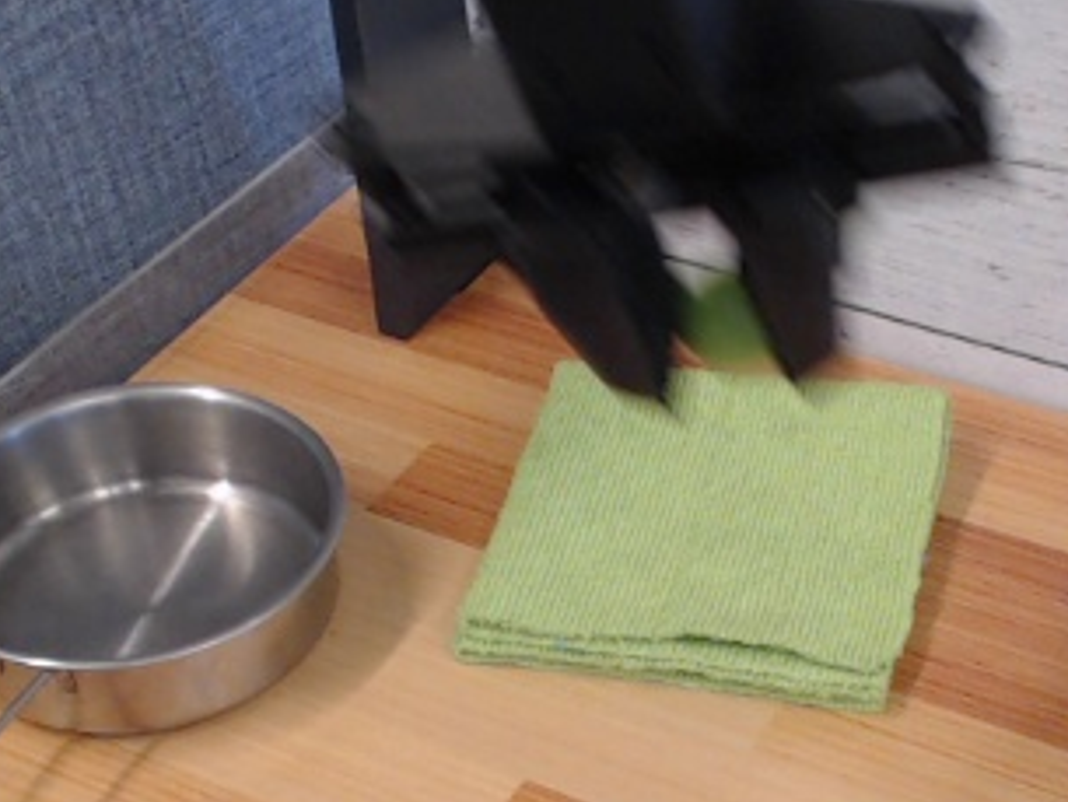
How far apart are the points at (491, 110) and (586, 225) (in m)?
0.022
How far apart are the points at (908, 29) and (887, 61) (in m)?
0.006
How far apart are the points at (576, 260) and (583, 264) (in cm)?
0.1
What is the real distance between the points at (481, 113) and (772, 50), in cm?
4.5
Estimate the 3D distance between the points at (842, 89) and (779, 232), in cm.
2.7
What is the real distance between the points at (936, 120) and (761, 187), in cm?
2.8
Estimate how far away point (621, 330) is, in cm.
34.9
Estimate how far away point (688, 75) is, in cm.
30.2
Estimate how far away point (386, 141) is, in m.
0.321
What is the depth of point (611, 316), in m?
0.345
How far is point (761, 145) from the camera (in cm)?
32.2
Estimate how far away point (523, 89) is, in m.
0.305
